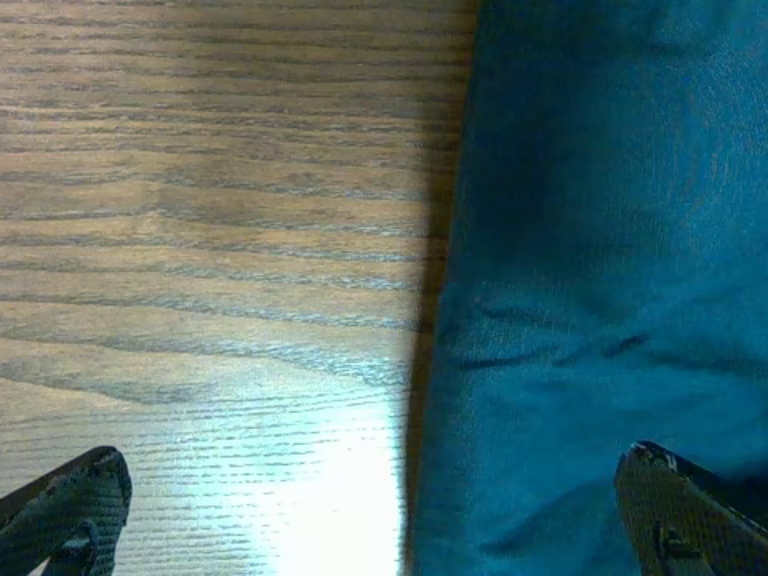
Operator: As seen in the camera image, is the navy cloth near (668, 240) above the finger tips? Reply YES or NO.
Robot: YES
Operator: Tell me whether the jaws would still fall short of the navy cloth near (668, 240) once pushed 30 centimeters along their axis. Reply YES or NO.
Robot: NO
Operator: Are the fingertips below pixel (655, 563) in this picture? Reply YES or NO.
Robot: NO
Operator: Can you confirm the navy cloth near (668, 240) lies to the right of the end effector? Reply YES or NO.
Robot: YES
